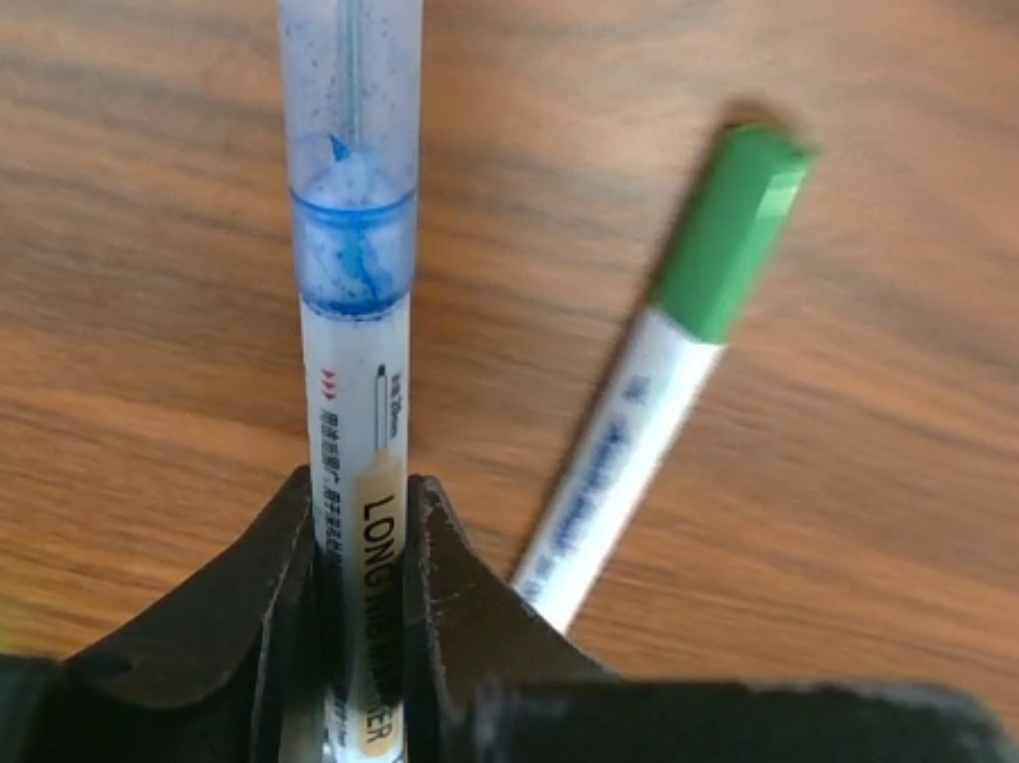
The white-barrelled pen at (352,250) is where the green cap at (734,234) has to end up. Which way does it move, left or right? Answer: left
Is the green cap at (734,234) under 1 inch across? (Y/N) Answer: Y
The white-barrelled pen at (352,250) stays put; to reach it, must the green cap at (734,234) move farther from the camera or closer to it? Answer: closer
